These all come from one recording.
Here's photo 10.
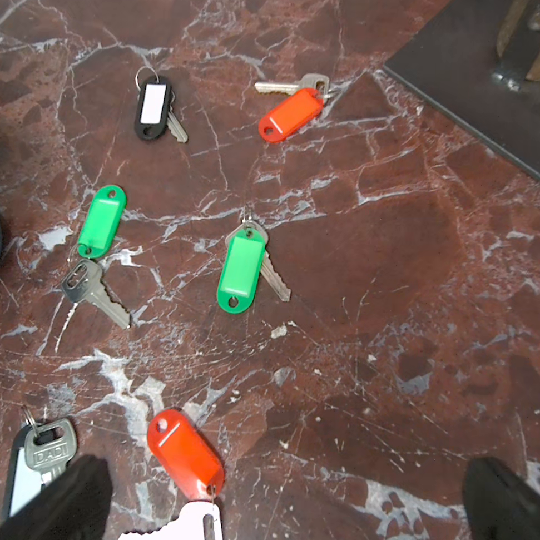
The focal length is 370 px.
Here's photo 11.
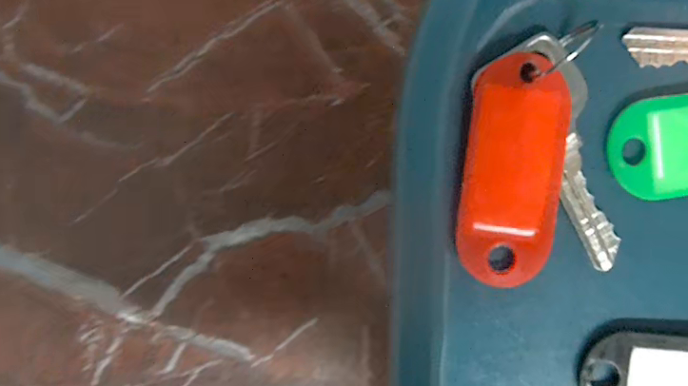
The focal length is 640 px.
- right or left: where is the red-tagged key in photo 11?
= right
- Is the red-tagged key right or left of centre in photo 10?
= left
